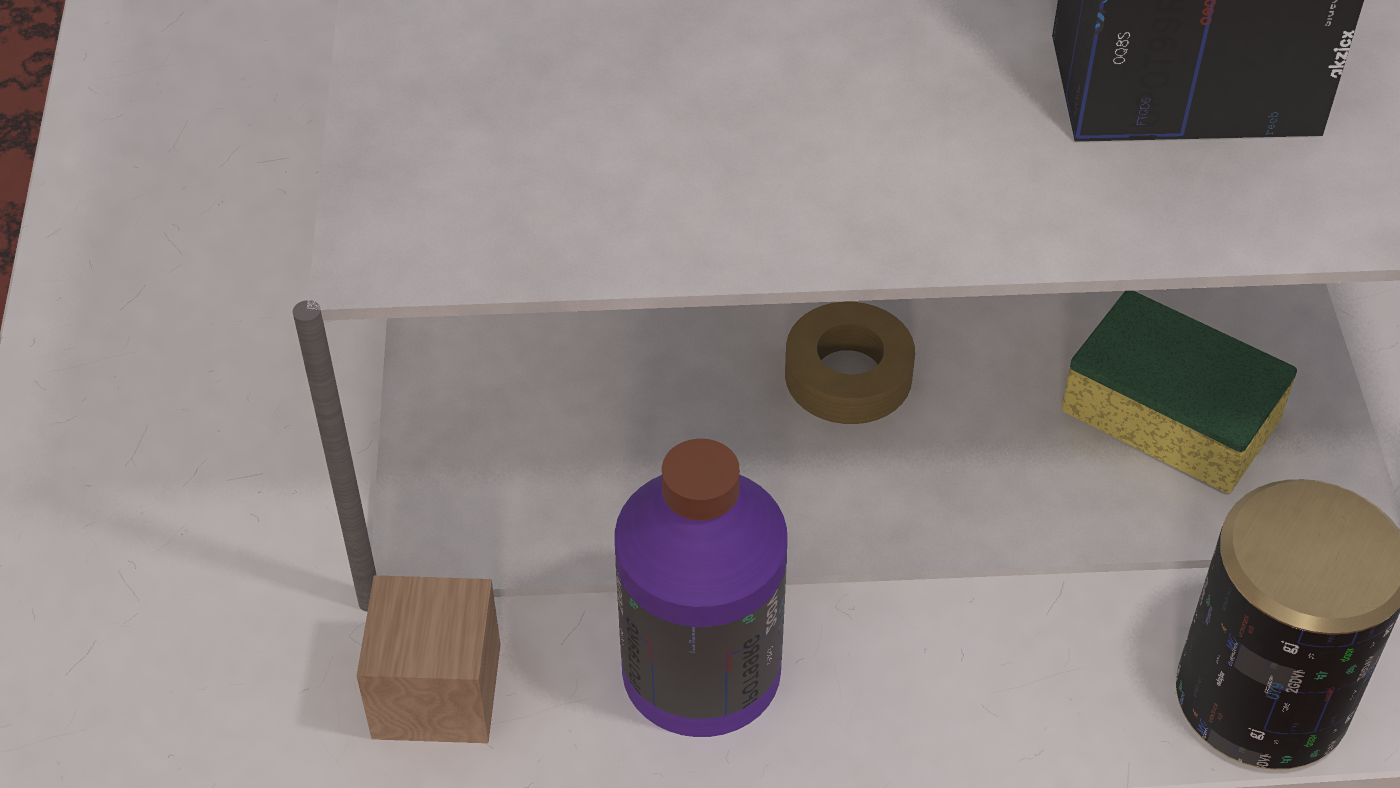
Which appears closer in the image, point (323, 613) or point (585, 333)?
point (323, 613)

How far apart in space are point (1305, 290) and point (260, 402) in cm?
51.9

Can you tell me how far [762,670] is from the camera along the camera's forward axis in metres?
0.862

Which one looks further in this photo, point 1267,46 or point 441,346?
point 441,346

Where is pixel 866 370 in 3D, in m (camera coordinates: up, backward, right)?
(0.011, -1.007, 0.081)

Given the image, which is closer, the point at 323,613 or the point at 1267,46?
the point at 1267,46

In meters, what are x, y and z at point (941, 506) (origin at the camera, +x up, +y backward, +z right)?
(-0.052, -0.953, 0.111)

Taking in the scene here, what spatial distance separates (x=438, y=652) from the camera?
0.851 m

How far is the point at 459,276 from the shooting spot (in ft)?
2.597

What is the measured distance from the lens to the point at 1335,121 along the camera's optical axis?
0.846 meters

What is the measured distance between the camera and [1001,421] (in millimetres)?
986

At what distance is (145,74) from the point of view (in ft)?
3.795

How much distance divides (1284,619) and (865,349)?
282 mm

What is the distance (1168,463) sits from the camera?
38.02 inches

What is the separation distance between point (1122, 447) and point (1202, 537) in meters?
0.060

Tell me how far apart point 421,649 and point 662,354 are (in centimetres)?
22.5

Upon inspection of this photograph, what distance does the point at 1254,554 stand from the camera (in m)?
0.807
